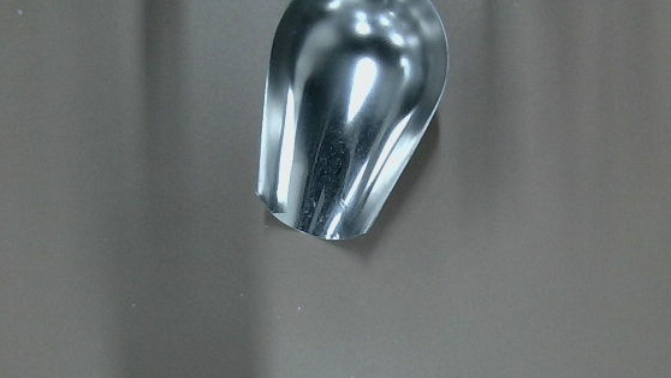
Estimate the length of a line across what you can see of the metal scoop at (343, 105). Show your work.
Actual size ≈ 9.3 cm
Opposite edges: (266, 94), (430, 118)
Size in the image = √((430 − 266)² + (118 − 94)²) = 166 px
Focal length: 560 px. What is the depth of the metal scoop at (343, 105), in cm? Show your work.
Distance from the camera = focal length × actual size ÷ size in the image = 560 × 9.3 ÷ 166 = 31.4 cm
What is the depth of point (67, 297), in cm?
33.7
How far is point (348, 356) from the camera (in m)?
0.34
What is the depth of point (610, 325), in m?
0.34
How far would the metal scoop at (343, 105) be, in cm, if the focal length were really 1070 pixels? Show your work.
Distance from the camera = focal length × actual size ÷ size in the image = 1070 × 9.3 ÷ 166 = 59.9 cm
